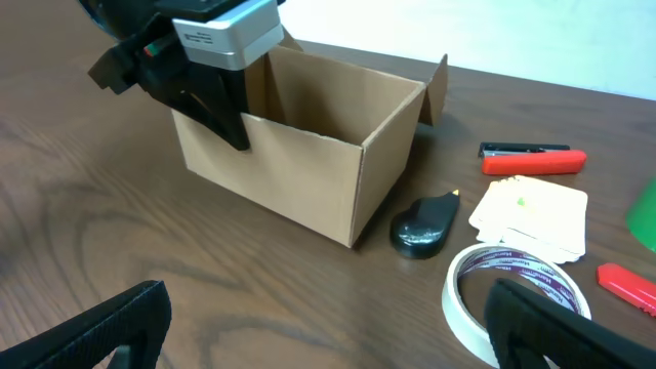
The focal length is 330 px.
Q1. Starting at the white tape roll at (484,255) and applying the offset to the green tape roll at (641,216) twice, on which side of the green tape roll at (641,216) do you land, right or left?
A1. right

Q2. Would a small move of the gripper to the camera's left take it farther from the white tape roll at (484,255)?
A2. yes

